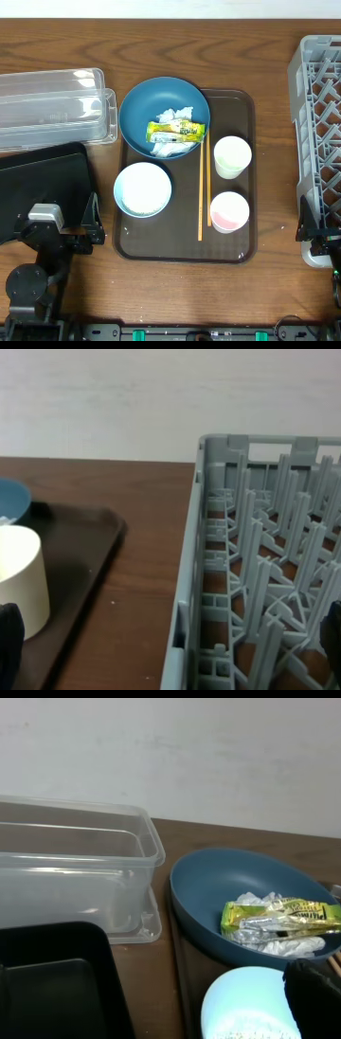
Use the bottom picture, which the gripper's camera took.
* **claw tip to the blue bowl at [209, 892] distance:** 32.6 cm
